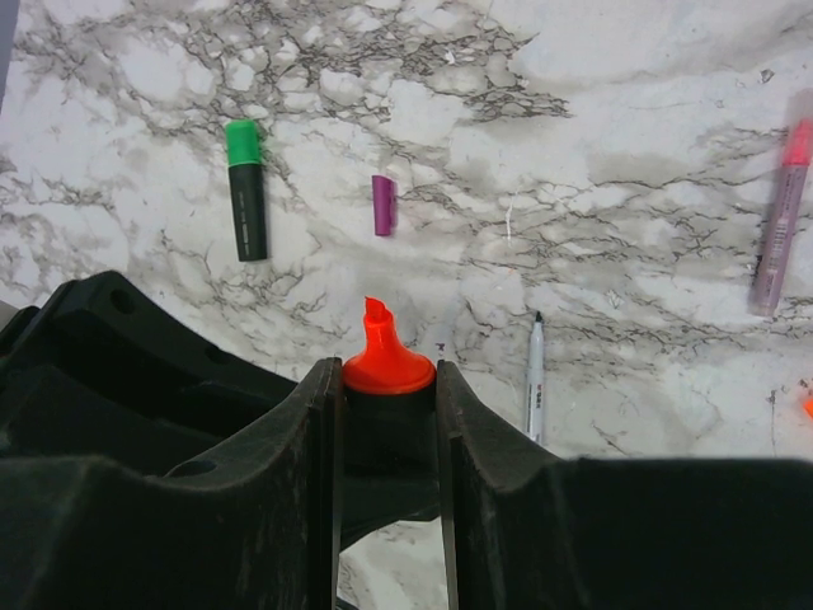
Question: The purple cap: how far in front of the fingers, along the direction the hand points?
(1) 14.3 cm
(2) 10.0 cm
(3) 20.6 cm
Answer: 3

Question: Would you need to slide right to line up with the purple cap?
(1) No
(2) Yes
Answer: 1

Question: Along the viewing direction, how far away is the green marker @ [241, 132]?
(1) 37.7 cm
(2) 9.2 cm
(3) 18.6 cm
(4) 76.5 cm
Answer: 1

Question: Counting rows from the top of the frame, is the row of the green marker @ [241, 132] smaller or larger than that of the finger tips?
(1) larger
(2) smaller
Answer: 2

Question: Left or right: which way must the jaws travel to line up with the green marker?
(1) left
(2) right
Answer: 1

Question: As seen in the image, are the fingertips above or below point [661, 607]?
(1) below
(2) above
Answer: 2

